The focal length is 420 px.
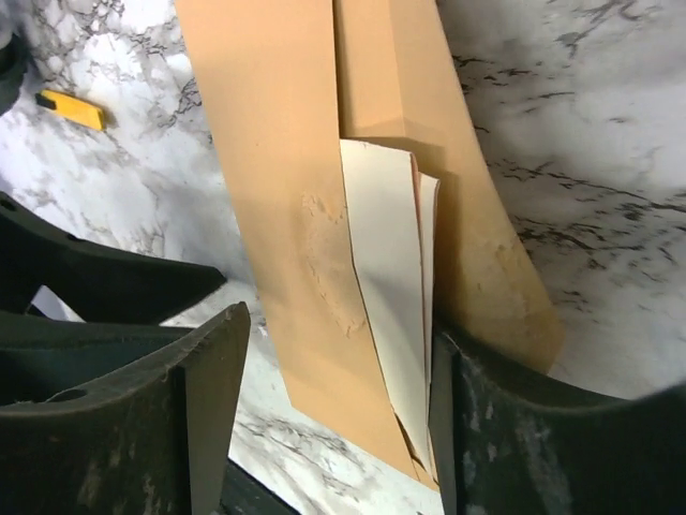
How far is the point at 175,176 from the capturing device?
23.9 centimetres

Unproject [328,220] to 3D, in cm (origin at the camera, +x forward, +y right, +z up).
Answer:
(16.4, -0.7, 1.6)

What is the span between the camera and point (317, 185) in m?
0.160

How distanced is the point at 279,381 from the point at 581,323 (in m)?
0.184

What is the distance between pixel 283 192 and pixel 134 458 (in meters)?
0.122

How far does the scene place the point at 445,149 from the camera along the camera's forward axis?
0.112 meters

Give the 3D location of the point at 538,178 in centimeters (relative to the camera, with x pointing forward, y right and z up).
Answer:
(11.4, 5.2, 2.2)

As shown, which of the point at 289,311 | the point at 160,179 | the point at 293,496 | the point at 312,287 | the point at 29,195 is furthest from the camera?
the point at 29,195

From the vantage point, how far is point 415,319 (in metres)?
0.135

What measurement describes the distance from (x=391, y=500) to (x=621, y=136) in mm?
213

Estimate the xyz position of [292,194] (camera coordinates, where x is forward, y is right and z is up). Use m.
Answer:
(0.173, -0.022, 0.027)

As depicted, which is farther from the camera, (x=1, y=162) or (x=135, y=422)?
(x=1, y=162)

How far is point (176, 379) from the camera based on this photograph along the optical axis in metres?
0.091

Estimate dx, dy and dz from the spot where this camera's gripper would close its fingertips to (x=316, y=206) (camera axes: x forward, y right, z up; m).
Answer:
(0.016, -0.006, 0.041)

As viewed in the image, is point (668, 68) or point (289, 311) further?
point (289, 311)

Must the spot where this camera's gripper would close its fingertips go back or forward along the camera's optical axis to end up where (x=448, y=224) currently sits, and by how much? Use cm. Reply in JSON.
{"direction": "back", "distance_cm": 2.9}

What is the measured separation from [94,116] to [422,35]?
237 mm

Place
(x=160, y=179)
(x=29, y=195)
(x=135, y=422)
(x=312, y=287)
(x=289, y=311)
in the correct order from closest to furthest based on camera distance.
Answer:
(x=135, y=422) < (x=312, y=287) < (x=289, y=311) < (x=160, y=179) < (x=29, y=195)

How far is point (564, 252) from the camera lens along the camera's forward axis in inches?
4.62

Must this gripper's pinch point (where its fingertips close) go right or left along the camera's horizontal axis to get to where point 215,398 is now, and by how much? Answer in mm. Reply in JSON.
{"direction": "left", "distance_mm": 30}

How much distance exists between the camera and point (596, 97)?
98 mm

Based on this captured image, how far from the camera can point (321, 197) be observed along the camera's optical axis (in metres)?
0.162

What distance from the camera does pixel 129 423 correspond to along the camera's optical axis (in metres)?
0.071

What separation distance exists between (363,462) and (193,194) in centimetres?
17.7

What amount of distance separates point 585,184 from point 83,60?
286mm

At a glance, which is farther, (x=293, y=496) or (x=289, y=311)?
(x=293, y=496)

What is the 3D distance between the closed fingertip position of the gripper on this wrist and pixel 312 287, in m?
0.037
